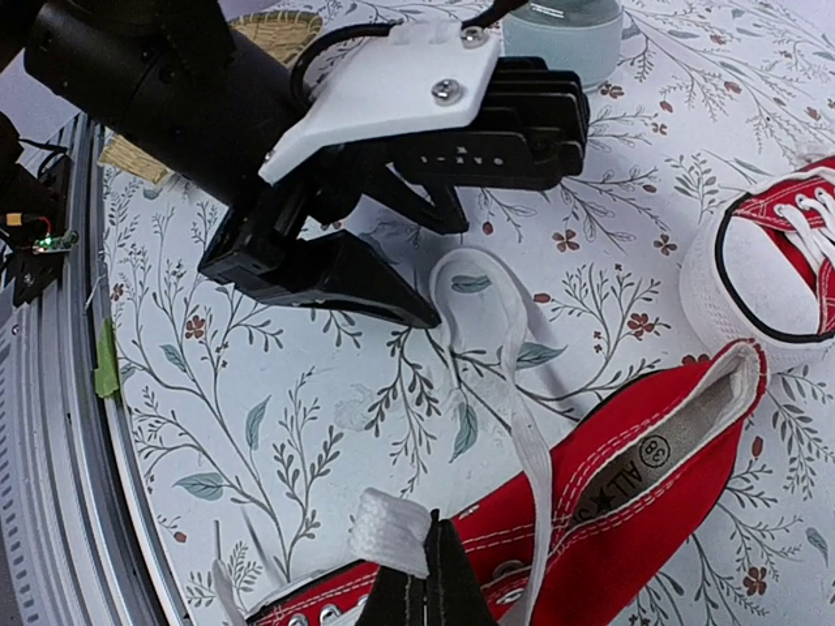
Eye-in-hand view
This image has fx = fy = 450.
If the image is revealed gradually from the bottom up, which of the red shoe seen at (642, 470) or the small jar seen at (576, 33) appears last?
The small jar

Would packing the red shoe seen at (642, 470) away shrink the tally of items left of the gripper in the camera's view?
No

To crop the red shoe seen at (642, 470) out of the photo while keeping the small jar seen at (576, 33), which edge should you trim from: top or bottom?
Bottom

